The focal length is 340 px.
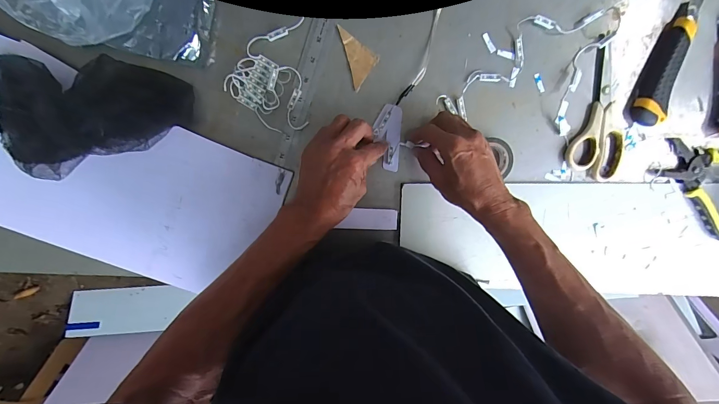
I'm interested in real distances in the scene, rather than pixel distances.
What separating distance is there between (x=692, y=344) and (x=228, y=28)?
169.9cm

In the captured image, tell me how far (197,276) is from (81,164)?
0.189 meters

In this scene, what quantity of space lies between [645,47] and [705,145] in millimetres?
168

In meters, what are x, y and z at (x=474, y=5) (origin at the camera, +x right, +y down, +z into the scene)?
(0.144, -0.247, 0.429)

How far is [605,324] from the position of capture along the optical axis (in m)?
0.310

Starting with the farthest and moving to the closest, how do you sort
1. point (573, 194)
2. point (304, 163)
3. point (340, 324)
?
1. point (573, 194)
2. point (304, 163)
3. point (340, 324)

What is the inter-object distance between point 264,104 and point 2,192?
0.344 meters

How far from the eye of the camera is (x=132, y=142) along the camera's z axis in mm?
393

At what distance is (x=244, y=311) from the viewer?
32.2 cm

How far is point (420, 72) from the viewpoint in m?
0.437

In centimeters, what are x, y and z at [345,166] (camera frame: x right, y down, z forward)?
(-1.5, -3.7, 36.0)

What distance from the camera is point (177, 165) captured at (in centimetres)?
42.1

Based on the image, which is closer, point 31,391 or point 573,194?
point 573,194

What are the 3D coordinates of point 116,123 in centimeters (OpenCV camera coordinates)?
(-27.3, -8.8, 38.5)

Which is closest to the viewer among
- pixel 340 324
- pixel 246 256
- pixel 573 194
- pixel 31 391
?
pixel 340 324

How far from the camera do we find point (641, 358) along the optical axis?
29.5 cm

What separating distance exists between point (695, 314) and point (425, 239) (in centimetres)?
153.7

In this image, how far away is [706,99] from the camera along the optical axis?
1.568 feet

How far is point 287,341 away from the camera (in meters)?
0.282

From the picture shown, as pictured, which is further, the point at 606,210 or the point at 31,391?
the point at 31,391

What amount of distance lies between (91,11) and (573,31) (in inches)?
22.10

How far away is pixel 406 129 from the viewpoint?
1.483 feet

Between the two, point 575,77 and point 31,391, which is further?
point 31,391
